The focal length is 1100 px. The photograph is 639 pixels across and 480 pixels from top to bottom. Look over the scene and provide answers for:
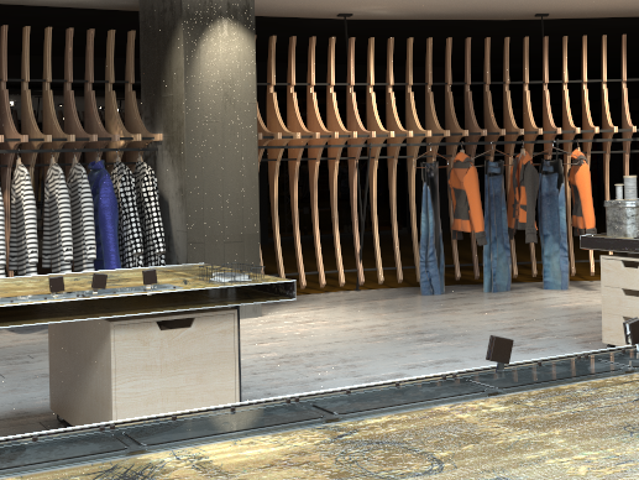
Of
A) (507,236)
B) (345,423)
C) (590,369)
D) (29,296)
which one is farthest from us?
(507,236)

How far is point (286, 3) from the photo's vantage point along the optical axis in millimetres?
10203

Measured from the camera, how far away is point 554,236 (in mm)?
10438

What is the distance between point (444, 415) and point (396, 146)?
854 centimetres

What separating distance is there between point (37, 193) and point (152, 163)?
735 cm

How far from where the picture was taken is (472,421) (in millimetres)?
2270

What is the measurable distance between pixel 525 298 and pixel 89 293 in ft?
19.2

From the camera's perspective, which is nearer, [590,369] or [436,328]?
[590,369]

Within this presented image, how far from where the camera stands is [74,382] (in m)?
5.35

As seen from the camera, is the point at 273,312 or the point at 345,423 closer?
the point at 345,423

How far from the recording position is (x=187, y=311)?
198 inches

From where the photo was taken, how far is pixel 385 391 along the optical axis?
8.33 feet

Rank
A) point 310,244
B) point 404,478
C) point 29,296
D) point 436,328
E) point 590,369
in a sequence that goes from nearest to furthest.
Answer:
1. point 404,478
2. point 590,369
3. point 29,296
4. point 436,328
5. point 310,244

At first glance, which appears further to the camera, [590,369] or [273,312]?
[273,312]

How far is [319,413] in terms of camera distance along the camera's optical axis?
2.35 metres

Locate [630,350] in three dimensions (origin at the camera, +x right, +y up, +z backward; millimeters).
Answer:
(842, -301, -2931)

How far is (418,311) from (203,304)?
181 inches

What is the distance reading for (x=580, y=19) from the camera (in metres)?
12.6

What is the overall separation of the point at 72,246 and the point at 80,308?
13.0 feet

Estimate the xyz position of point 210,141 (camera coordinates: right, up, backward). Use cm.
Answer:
(-88, 81, -905)

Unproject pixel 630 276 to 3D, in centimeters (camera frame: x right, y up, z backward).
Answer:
(196, -23, -678)

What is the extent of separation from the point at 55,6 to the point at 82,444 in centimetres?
964

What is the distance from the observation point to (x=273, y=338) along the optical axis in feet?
26.8
